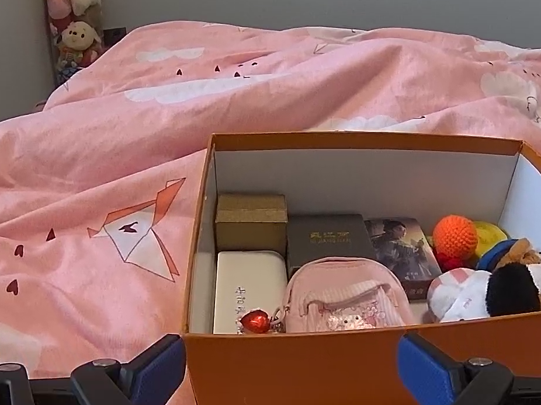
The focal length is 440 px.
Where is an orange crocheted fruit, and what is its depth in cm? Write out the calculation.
Pixel: (454, 233)
Endpoints: (452, 258), (458, 215)
Size in the image = √((458 - 452)² + (258 - 215)²) = 43 px
Physical size ≈ 3.9 cm
Depth = focal length × physical size / size in the image = 440 × 3.9 / 43 = 39.9 cm
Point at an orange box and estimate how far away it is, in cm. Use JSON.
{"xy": [285, 388], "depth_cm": 21.1}
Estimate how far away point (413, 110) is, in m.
0.54
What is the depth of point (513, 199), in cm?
39.5
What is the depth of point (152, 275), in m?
0.35
